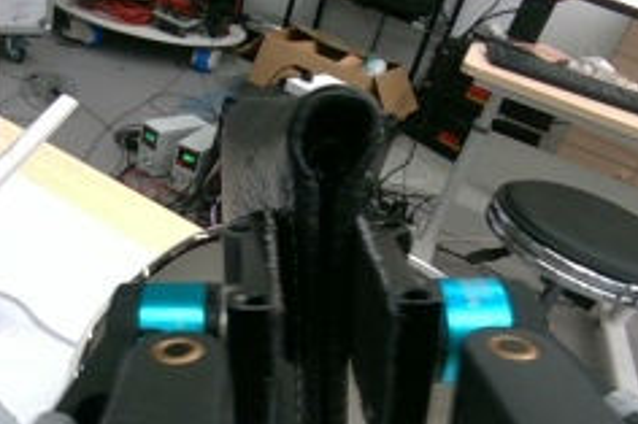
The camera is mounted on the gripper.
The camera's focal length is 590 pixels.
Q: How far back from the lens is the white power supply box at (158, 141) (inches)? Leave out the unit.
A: 66.1
